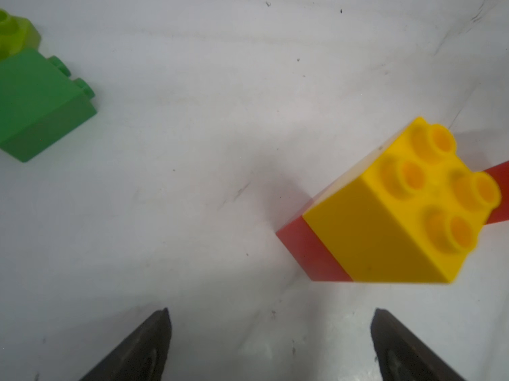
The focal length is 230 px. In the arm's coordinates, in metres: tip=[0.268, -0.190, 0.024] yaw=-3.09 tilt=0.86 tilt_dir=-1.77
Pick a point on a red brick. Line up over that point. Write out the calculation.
Red brick: pixel (320, 255)
Going straight down, the gripper lands at: (263, 319)
Offset right in the picture ≈ 0.015 m
Offset up in the picture ≈ 0.024 m
Picture right, in the arm's axes = (cos(yaw), sin(yaw)) = (cos(-3.09), sin(-3.09)) = (-0.999, -0.052)
Picture up, in the arm's axes = (-sin(yaw), cos(yaw)) = (0.052, -0.999)
Move = offset right × picture right + offset up × picture up = 0.015 × (-0.999, -0.052) + 0.024 × (0.052, -0.999) = (-0.014, -0.025) m
New position = tip + move = (0.268, -0.190) + (-0.014, -0.025) = (0.254, -0.215) m
Length of the move = √((-0.014)² + (-0.025)²) = 0.029 m
Lined up already (within 0.02 m)? 0.029 ≥ 0.02, so no
